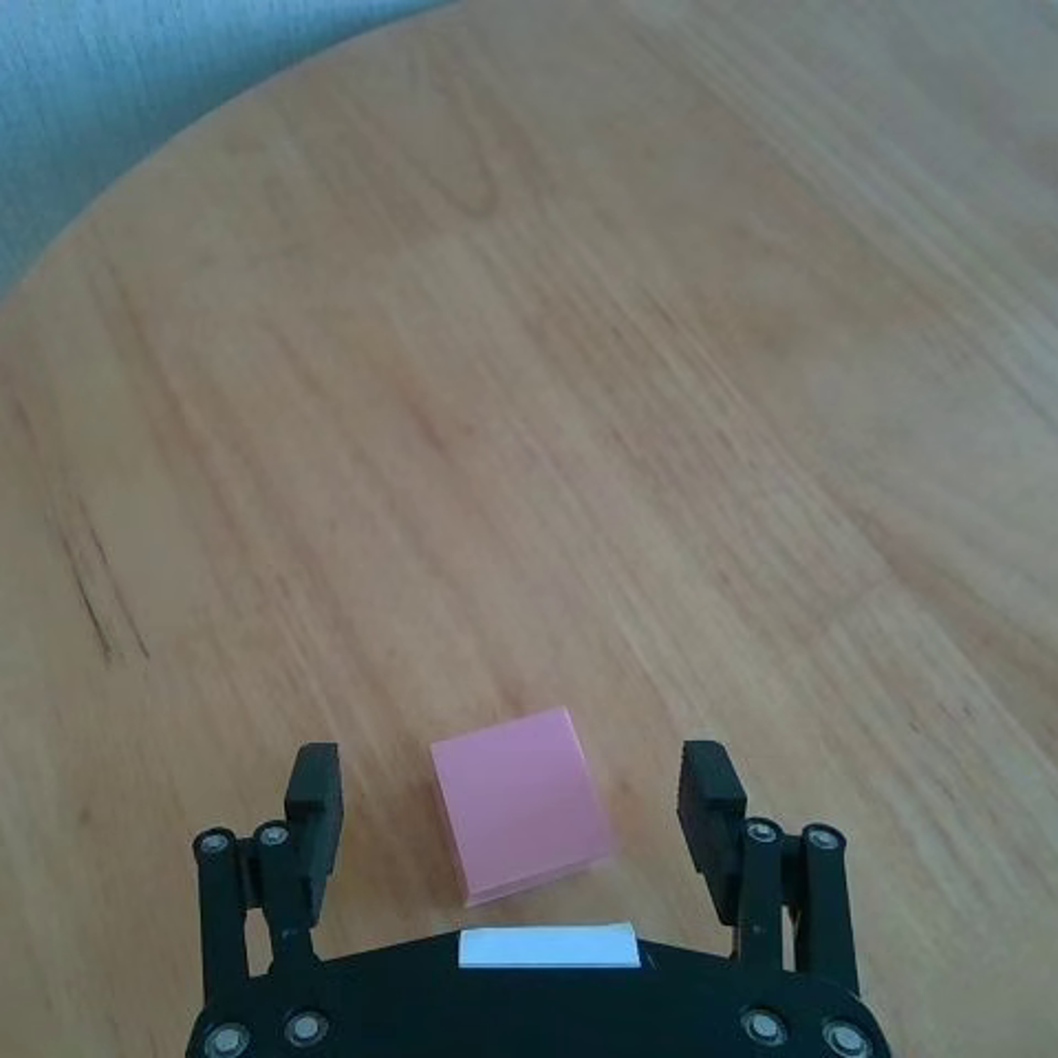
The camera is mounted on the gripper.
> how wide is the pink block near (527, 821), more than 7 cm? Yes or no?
no
